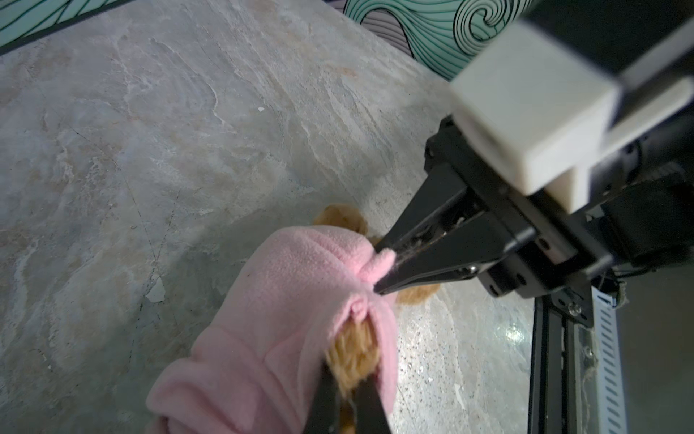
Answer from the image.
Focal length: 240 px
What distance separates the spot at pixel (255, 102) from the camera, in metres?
That's 0.346 metres.
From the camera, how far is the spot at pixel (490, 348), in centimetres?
Depth: 29.0 centimetres.
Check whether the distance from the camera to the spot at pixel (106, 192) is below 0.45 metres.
Yes
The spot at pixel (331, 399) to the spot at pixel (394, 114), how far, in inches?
Close to 16.6 inches.
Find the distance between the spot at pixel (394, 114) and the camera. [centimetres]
Roughly 41.5 centimetres.
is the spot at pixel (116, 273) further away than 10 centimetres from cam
Yes
